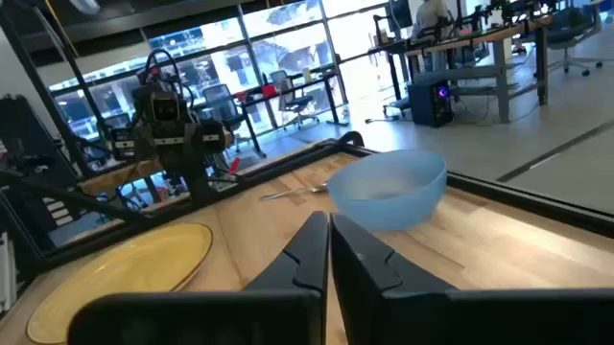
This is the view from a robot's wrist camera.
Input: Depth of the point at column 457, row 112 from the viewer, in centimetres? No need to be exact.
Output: 392 cm
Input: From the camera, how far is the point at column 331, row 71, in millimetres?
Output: 4884 mm
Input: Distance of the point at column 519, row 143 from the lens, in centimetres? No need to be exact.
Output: 269 cm
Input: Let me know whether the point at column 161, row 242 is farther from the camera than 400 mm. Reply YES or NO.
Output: YES
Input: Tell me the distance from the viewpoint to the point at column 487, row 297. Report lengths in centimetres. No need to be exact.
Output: 4 cm
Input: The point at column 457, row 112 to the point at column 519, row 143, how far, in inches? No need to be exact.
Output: 52 in
